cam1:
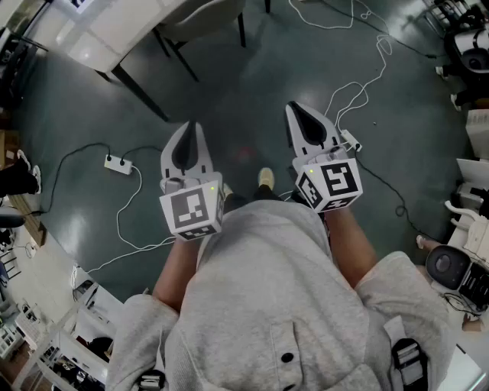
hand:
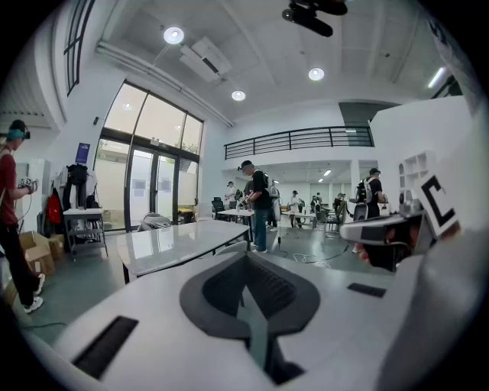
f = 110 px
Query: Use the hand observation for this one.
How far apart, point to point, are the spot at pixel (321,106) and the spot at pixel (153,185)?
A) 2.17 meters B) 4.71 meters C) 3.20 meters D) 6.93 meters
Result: D)
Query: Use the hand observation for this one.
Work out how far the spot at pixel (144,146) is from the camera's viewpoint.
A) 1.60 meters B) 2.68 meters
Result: B)
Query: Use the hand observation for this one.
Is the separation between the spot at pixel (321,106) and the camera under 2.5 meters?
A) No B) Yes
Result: A)
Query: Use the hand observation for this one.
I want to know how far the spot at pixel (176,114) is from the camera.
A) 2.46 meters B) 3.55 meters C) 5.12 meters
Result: B)
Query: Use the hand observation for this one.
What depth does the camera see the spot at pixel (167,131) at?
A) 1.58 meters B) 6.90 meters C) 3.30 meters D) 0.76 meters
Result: C)
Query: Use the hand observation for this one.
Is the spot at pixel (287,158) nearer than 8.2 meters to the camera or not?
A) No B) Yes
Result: B)
